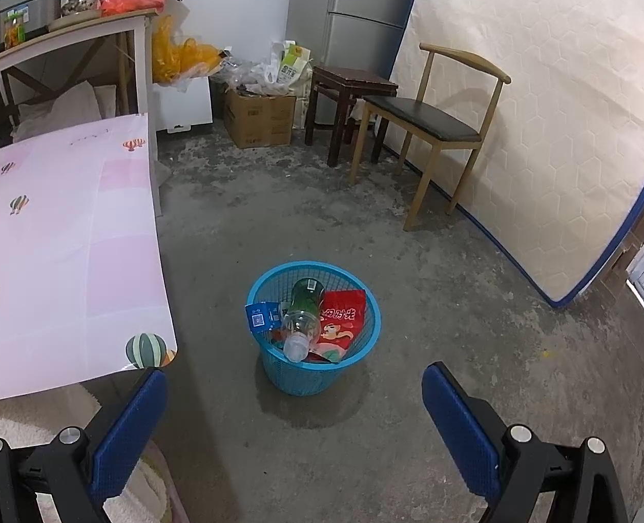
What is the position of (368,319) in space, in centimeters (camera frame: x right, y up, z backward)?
(9.1, -11.2, -60.4)

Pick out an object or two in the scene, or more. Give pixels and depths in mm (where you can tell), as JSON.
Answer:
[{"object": "fridge", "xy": [353, 0]}, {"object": "wooden chair", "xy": [428, 117], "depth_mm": 1054}, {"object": "cardboard box", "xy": [261, 114], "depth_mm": 1414}, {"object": "pink table", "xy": [39, 260], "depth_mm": 223}, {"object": "blue mesh basket", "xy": [365, 333]}, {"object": "blue packet", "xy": [261, 316], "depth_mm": 507}]

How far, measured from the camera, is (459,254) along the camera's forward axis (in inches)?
45.45

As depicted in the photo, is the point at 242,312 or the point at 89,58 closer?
the point at 242,312

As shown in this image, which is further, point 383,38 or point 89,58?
point 383,38

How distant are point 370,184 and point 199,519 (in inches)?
54.28

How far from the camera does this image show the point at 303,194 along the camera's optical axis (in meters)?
1.254

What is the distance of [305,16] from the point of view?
1536 millimetres

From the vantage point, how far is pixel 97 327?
7.58 inches

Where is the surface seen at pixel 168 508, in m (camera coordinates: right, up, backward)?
(-0.255, -0.425, -0.370)

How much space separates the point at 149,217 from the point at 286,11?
2.215 m

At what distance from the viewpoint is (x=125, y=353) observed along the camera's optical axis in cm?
18.4

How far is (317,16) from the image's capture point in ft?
4.708

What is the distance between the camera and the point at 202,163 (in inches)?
53.07

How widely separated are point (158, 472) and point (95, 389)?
0.901 feet

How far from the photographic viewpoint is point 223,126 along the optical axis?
169.9 centimetres

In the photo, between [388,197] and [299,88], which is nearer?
[388,197]

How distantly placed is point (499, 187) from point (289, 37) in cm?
165.7
